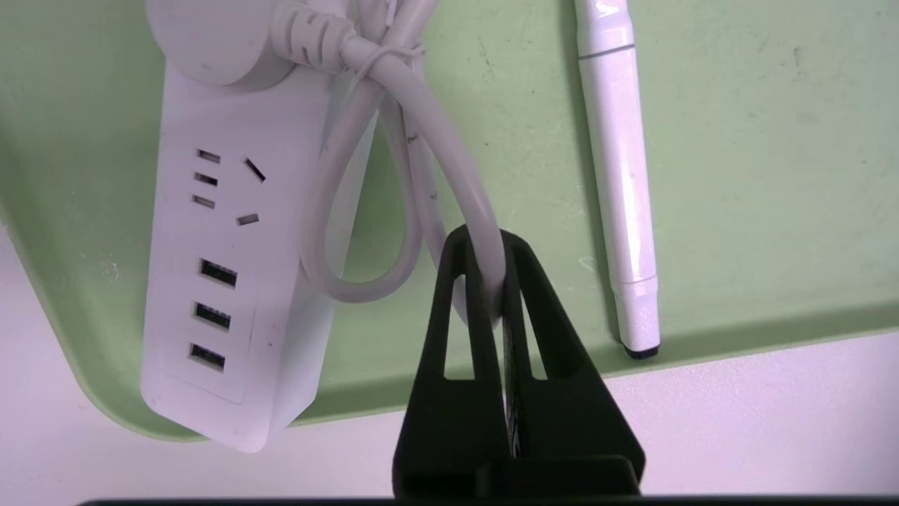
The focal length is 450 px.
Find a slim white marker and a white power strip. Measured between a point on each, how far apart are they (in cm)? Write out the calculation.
Slim white marker: at (621, 183), depth ≈ 15.4 cm
White power strip: at (210, 281), depth ≈ 16.6 cm
Difference in the image plane ≈ 15.1 cm
Depth difference = 16.6 − 15.4 = 1.2 cm
Total distance = √(difference in the image plane² + depth difference²) = √(15.1² + 1.2²) = 15.1 cm
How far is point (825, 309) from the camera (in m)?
0.198
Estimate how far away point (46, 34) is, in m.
0.136
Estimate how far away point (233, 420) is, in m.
0.179
